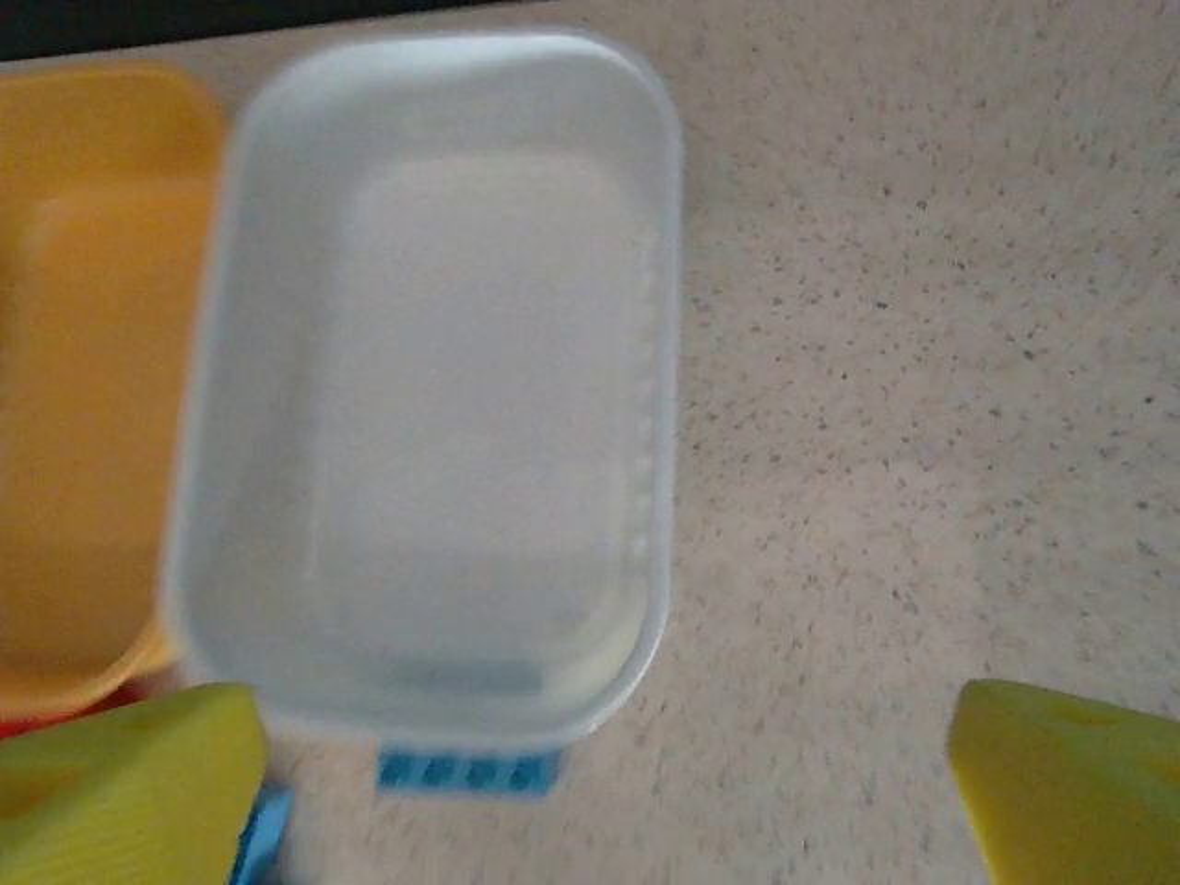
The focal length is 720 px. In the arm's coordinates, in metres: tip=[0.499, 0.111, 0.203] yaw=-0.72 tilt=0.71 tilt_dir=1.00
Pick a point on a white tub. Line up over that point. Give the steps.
White tub: at (419, 548)
Going straight down, the gripper lands at: (656, 666)
Error right in the image ≈ -0.098 m
Error up in the image ≈ 0.043 m
Image right, in the arm's axes = (cos(yaw), sin(yaw)) = (cos(-0.72), sin(-0.72)) = (0.752, -0.659)
Image up, in the arm's axes = (-sin(yaw), cos(yaw)) = (0.659, 0.752)
Move = error right × image right + error up × image up = -0.098 × (0.752, -0.659) + 0.043 × (0.659, 0.752) = (-0.045, 0.097) m
Goal = tip + move = (0.499, 0.111) + (-0.045, 0.097) = (0.454, 0.208) m
Distance to move = √((-0.045)² + 0.097²) = 0.107 m
Lined up already (within 0.02 m)? 0.107 ≥ 0.02, so no
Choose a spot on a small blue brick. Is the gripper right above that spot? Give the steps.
Small blue brick: at (412, 773)
Going straight down, the gripper lands at: (656, 666)
Error right in the image ≈ -0.093 m
Error up in the image ≈ -0.040 m
Image right, in the arm's axes = (cos(yaw), sin(yaw)) = (cos(-0.72), sin(-0.72)) = (0.752, -0.659)
Image up, in the arm's axes = (-sin(yaw), cos(yaw)) = (0.659, 0.752)
Move = error right × image right + error up × image up = -0.093 × (0.752, -0.659) + (-0.040) × (0.659, 0.752) = (-0.096, 0.031) m
Goal = tip + move = (0.499, 0.111) + (-0.096, 0.031) = (0.403, 0.142) m
Distance to move = √((-0.096)² + 0.031²) = 0.101 m
Lined up (within 0.02 m)? 0.101 ≥ 0.02, so no
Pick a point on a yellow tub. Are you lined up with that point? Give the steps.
Yellow tub: at (107, 146)
Going straight down, the gripper lands at: (656, 666)
Error right in the image ≈ -0.236 m
Error up in the image ≈ 0.219 m
Image right, in the arm's axes = (cos(yaw), sin(yaw)) = (cos(-0.72), sin(-0.72)) = (0.752, -0.659)
Image up, in the arm's axes = (-sin(yaw), cos(yaw)) = (0.659, 0.752)
Move = error right × image right + error up × image up = -0.236 × (0.752, -0.659) + 0.219 × (0.659, 0.752) = (-0.033, 0.320) m
Goal = tip + move = (0.499, 0.111) + (-0.033, 0.320) = (0.466, 0.431) m
Distance to move = √((-0.033)² + 0.320²) = 0.322 m
Lined up (within 0.02 m)? 0.322 ≥ 0.02, so no
